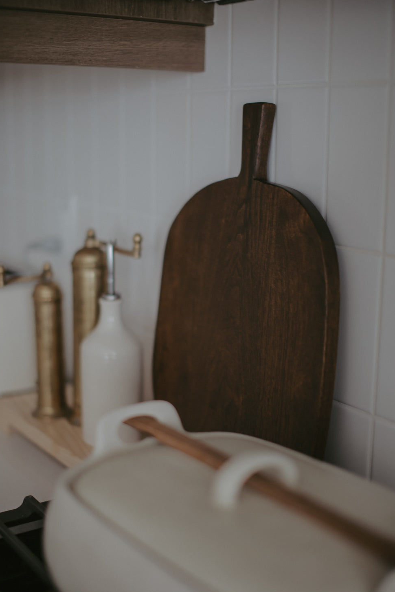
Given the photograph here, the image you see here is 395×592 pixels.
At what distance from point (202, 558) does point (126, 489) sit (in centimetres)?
10

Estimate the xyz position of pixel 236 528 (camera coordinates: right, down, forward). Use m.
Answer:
(0.03, 0.16, 0.41)

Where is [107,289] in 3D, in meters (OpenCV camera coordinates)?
(-0.16, -0.01, 1.07)

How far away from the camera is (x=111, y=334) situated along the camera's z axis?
37.0 inches

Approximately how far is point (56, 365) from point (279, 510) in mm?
751

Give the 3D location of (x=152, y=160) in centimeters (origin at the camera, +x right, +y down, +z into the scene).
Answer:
(-8, -23, 103)

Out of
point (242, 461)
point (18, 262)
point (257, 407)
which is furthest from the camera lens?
point (18, 262)

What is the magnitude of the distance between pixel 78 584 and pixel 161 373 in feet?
1.69

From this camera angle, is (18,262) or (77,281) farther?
(18,262)

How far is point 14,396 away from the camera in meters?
1.23

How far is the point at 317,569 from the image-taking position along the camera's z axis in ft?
1.25

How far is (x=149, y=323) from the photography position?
1.10 m

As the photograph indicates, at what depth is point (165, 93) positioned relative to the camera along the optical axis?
0.99 meters

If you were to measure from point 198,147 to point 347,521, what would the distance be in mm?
645

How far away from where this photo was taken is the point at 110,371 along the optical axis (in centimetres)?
93

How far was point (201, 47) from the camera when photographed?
89cm

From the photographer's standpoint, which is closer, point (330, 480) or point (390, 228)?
point (330, 480)

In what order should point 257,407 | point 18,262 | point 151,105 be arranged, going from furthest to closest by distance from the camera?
point 18,262 > point 151,105 > point 257,407

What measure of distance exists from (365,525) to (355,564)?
44 mm

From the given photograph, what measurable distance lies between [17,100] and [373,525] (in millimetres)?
1360

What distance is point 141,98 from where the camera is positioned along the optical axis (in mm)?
1044

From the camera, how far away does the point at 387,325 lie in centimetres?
68

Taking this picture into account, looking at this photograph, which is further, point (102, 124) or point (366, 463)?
point (102, 124)
